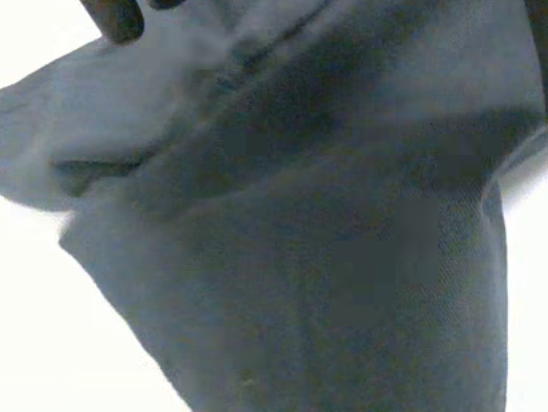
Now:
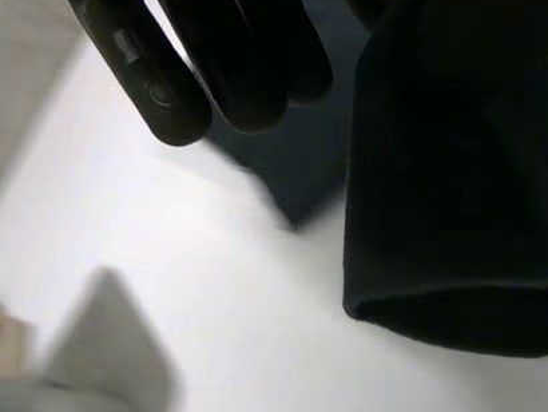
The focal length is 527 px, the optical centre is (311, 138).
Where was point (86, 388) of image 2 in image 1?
out of view
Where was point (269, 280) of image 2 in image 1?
[137, 390]
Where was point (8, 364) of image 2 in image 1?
out of view
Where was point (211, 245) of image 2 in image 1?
[80, 324]
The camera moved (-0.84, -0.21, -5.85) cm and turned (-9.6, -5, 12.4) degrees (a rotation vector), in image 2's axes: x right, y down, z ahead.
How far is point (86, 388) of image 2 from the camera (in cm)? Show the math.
In image 1: out of view, so can't triangulate
Depth ≈ 32.2 cm
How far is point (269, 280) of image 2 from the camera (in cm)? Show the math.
In image 1: (137, 390)
Lens distortion: small
Corrected for the turn = (137, 390) rotated by (9.6, 5, -12.4) degrees = (240, 309)
Shift in x = 240 - 269 = -29 px
Pixels from centre = 240 - 311 = -71 px
Depth = (focal length * move right - pixels from centre * move ahead) / shift = (527 * (-0.84) - (-71) * (-5.85)) / (-29) = (-442.68 - 415.35) / (-29) = -858.03 / (-29) = 29.6 cm
